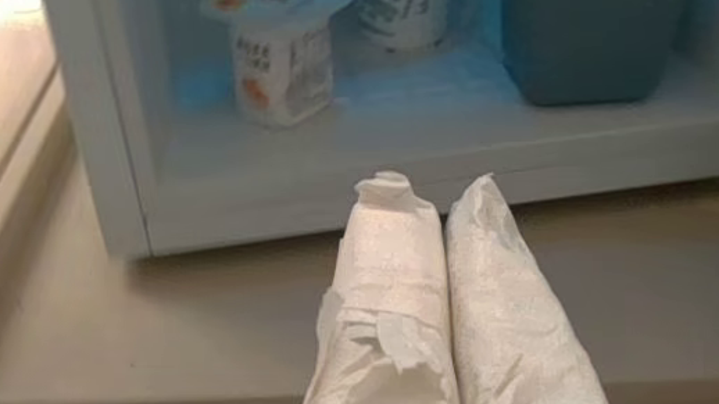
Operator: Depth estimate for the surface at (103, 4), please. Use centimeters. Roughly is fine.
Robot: 40
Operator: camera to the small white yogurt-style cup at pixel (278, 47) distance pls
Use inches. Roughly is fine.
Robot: 18
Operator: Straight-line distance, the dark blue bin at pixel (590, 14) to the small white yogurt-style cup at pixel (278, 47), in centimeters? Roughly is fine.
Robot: 16
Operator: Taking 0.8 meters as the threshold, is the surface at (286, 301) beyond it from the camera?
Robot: nope
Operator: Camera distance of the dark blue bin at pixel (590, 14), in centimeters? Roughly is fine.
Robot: 46
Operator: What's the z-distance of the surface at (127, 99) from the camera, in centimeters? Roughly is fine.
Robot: 42
